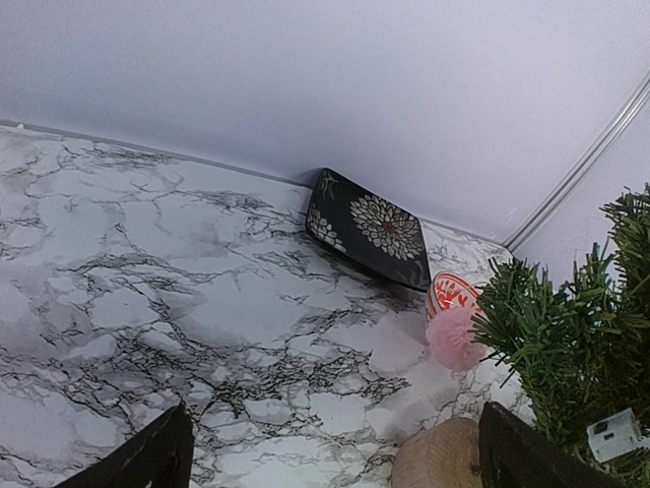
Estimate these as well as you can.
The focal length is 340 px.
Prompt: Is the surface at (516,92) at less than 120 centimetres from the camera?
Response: yes

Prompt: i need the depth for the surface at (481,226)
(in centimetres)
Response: 79.2 centimetres

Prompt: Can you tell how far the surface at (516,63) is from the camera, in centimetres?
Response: 47.6 centimetres

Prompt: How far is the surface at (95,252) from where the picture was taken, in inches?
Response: 10.4 inches

